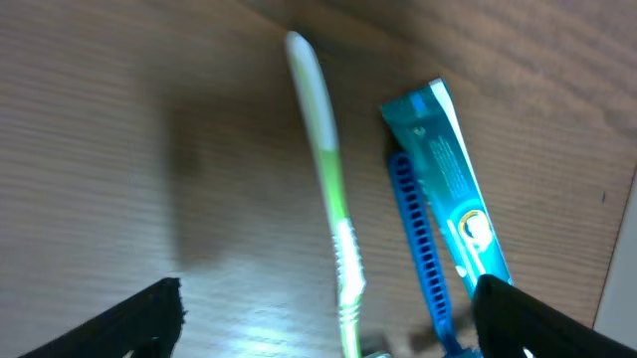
1. Would 40 millimeters of travel straight ahead put the fingertips further forward than the toothbrush at column 313, row 94?
Options: Yes | No
No
2. To reach the toothpaste tube at column 419, row 114, does the toothbrush at column 313, row 94 need to go left or right, judging by the image?
Options: left | right
right
3. Does the gripper overshoot the toothpaste tube at column 419, row 114 with its fingertips when it advances 40 millimeters in its pointing direction?
Options: Yes | No
No
